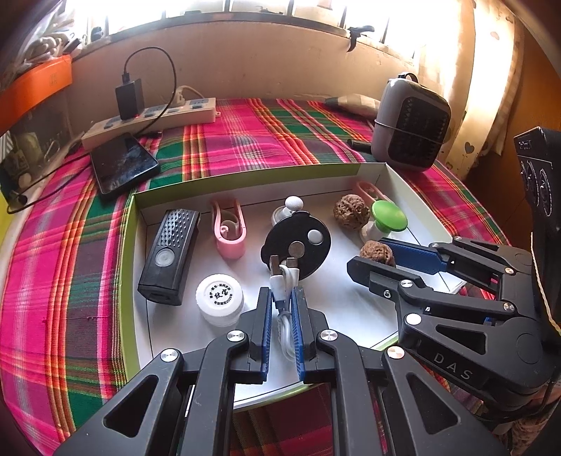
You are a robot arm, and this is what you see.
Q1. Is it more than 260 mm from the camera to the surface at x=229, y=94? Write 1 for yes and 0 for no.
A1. 1

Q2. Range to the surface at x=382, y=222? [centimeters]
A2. 15.1

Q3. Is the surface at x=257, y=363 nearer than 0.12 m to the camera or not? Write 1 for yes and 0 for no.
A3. 1

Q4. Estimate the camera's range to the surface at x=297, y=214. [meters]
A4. 0.137

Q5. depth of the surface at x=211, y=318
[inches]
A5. 4.2

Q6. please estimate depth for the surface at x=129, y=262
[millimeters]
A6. 108

